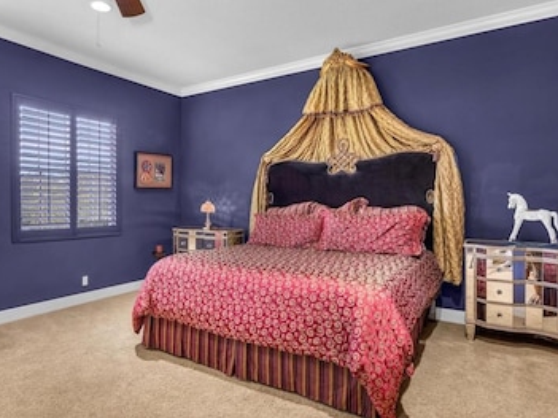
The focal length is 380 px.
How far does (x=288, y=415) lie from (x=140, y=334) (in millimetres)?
1669

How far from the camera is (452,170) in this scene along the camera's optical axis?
12.3 ft

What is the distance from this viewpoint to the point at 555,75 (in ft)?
11.3

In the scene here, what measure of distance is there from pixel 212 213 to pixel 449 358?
10.8 feet

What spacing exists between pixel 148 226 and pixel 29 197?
5.14 ft

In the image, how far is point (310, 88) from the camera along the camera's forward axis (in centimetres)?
454

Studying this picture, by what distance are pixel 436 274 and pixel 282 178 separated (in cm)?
191

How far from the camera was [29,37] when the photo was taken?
3615 millimetres

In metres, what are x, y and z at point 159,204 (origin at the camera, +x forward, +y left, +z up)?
(5.19, 1.68, 0.07)

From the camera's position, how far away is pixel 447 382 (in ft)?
8.57

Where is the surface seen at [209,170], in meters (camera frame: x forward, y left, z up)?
(5.29, 1.01, 0.54)

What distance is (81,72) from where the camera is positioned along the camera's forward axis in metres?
4.16

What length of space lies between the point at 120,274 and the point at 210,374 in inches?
99.9

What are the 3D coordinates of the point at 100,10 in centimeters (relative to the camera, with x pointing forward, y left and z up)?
(313, 154, 171)

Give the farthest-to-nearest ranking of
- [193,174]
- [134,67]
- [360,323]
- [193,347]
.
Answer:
[193,174]
[134,67]
[193,347]
[360,323]

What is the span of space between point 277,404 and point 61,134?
350cm

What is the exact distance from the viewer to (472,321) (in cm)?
335

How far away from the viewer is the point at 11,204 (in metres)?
3.56

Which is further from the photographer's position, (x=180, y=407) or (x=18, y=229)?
(x=18, y=229)

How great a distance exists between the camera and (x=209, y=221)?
16.2ft

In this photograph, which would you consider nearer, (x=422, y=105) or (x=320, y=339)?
(x=320, y=339)

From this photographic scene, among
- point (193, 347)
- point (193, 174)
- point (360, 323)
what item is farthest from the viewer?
point (193, 174)
